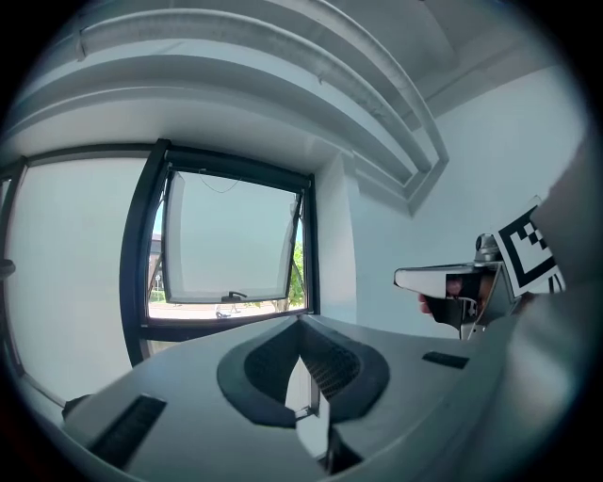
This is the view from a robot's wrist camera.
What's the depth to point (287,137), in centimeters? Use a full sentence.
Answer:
The z-distance from the camera to point (287,137) is 62.6 cm.
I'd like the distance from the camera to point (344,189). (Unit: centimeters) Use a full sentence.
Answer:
The depth of point (344,189) is 67.4 cm.
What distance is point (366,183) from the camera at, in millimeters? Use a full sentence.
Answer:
Point (366,183) appears at a camera distance of 899 mm.
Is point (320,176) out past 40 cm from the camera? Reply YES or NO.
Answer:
YES
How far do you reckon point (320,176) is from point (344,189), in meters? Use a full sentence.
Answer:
Measured point to point, point (320,176) and point (344,189) are 0.256 m apart.
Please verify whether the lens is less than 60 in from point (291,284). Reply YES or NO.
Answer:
YES
